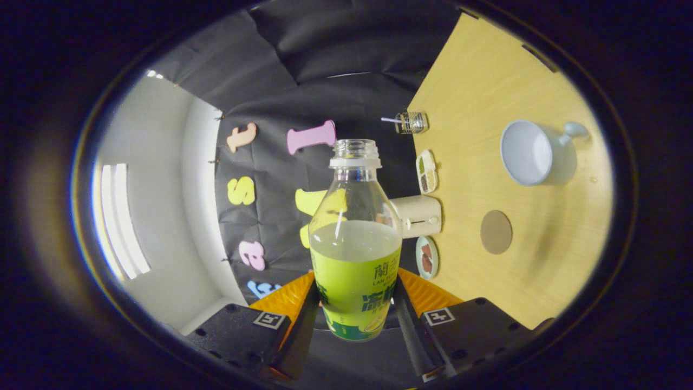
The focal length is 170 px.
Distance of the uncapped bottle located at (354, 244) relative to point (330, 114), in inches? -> 33.8 inches
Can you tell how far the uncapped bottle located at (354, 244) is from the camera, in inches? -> 3.5 inches
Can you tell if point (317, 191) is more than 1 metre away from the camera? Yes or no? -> no
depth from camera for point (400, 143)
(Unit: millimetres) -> 738 millimetres
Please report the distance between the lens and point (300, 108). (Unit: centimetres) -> 78.8 centimetres
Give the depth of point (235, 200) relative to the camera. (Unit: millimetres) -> 898 millimetres
